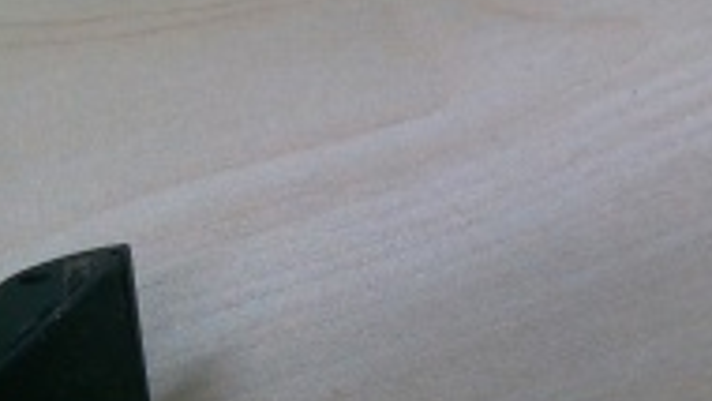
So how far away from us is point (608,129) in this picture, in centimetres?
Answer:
About 11.5 cm
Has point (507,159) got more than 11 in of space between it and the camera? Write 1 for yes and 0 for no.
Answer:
0
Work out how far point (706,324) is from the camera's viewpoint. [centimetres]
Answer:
About 9.9 cm
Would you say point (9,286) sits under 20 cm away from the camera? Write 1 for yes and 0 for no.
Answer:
1
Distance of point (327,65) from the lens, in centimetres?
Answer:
About 12.7 cm
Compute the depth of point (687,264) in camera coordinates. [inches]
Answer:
About 4.1 in
